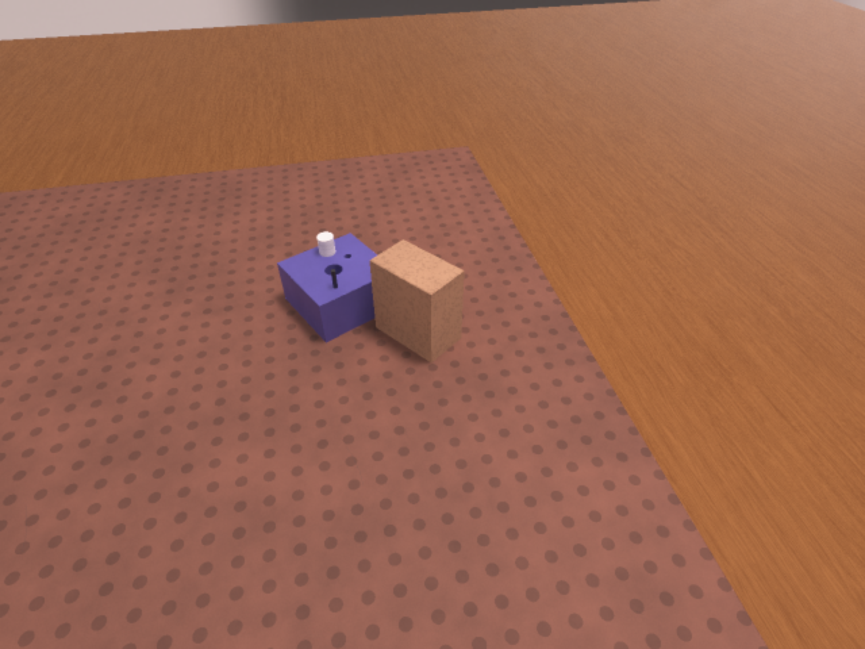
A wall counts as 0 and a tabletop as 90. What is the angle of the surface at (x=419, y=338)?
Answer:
Around 0 deg
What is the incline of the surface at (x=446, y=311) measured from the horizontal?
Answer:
Around 90 deg
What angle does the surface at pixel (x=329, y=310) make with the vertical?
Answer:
Around 1 deg
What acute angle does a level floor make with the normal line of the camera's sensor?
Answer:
Around 43 deg
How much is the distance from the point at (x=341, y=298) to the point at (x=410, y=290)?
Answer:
Around 8 cm
